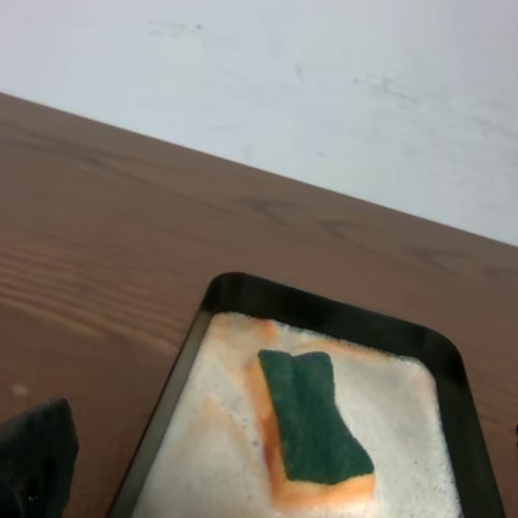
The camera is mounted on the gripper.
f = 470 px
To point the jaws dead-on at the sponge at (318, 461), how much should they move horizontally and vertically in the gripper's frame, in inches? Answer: Go 0.5 in to the right and 5.2 in down.
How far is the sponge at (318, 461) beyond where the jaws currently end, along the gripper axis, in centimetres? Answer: Roughly 10.5 cm.
